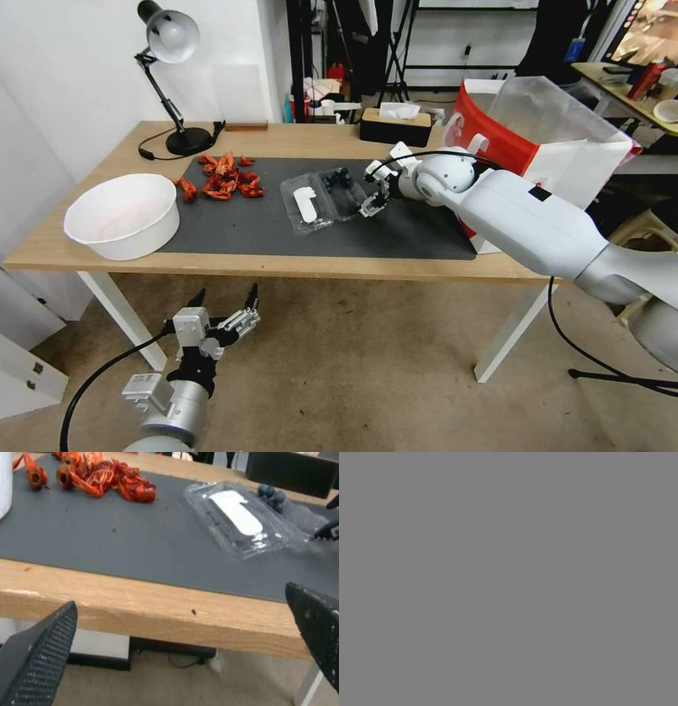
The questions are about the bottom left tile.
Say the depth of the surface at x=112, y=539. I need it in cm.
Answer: approx. 31.3 cm
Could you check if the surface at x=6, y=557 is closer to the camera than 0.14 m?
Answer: no
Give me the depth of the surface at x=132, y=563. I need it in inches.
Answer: approx. 11.1 in
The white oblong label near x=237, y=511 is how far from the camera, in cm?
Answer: approx. 38.6 cm
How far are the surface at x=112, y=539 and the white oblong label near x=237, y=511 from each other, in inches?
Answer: approx. 7.6 in
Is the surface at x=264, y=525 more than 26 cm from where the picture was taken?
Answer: yes
